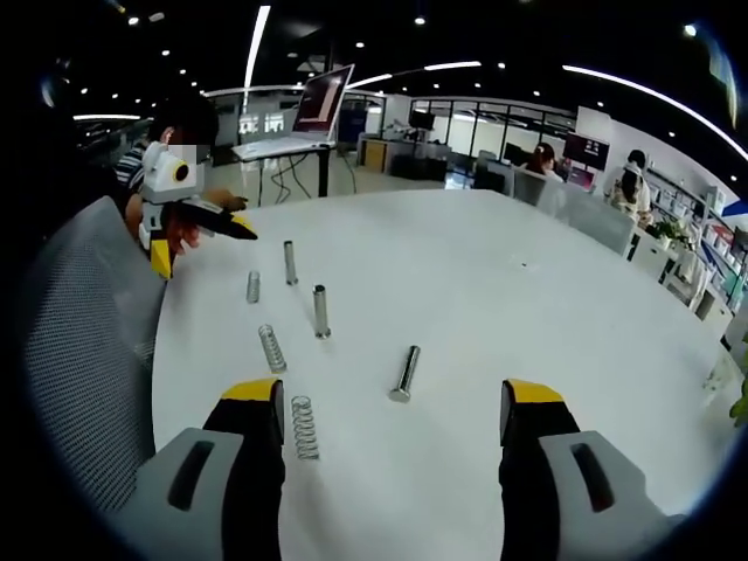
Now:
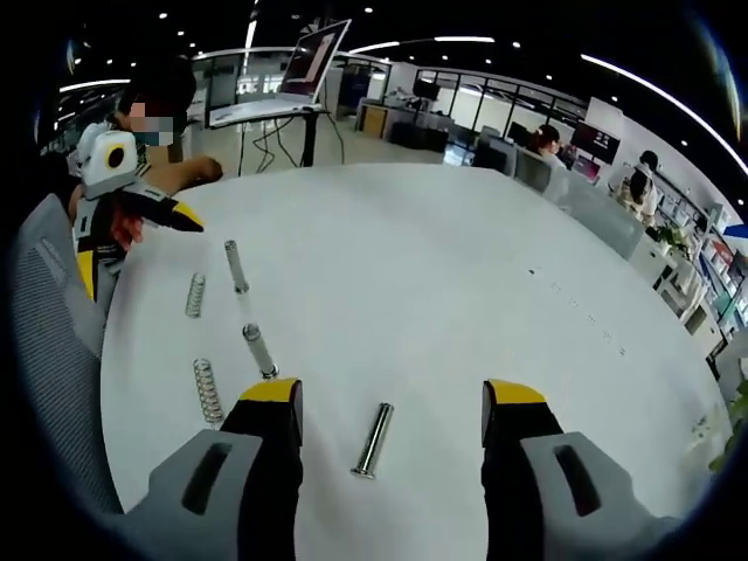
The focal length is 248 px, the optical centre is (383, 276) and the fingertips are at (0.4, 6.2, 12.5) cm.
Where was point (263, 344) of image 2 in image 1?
[325, 303]
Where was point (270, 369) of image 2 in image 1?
[325, 330]
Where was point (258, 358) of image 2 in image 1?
[315, 322]
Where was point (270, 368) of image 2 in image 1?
[325, 329]
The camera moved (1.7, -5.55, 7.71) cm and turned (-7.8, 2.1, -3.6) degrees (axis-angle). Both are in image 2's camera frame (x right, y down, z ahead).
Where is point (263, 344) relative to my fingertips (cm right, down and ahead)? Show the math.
Match in image 1: (325, 303)
Lens distortion: too large to triangulate
Depth: about 14.8 cm
Right of the camera: about -8.1 cm
Down from the camera: about 4.5 cm
From the fingertips = (right, down, depth) - fingertips = (-8.1, 4.5, 14.8) - (0.4, 6.2, 12.5) = (-8.5, -1.7, 2.3) cm
If I closed now, would that point be between the fingertips? no
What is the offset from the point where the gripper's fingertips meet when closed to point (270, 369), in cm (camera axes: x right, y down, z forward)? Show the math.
Match in image 1: (325, 330)
Lens distortion: too large to triangulate
Depth: about 16.6 cm
Right of the camera: about -8.7 cm
Down from the camera: about 7.1 cm
From the fingertips = (right, down, depth) - fingertips = (-8.7, 7.1, 16.6) - (0.4, 6.2, 12.5) = (-9.1, 0.9, 4.1) cm
If I closed now, would that point be between the fingertips? no
